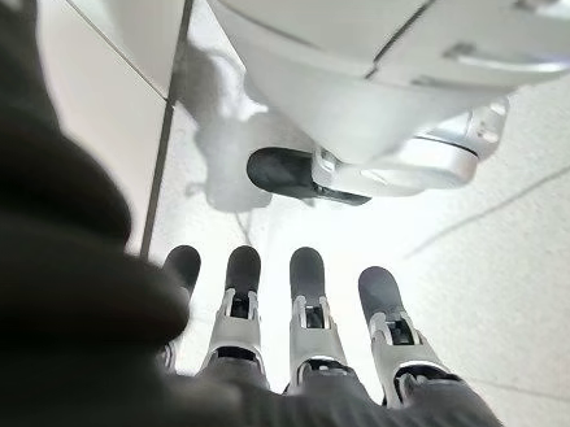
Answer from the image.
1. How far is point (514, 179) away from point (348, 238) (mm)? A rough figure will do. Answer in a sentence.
The direct distance between point (514, 179) and point (348, 238) works out to 231 mm.
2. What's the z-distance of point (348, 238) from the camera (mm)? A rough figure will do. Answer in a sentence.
Point (348, 238) sits 554 mm from the camera.
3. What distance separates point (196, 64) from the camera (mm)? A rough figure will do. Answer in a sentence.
Point (196, 64) appears at a camera distance of 577 mm.
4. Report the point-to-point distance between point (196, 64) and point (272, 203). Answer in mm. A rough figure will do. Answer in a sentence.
Point (196, 64) and point (272, 203) are 230 mm apart.
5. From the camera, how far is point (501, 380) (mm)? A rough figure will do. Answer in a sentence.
The depth of point (501, 380) is 552 mm.
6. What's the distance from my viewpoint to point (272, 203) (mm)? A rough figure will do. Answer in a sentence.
Relative to the camera, point (272, 203) sits at a depth of 559 mm.
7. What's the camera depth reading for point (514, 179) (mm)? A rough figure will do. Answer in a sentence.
The range from the camera to point (514, 179) is 571 mm.
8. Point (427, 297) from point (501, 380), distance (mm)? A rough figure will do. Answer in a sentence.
From point (427, 297) to point (501, 380) it is 153 mm.
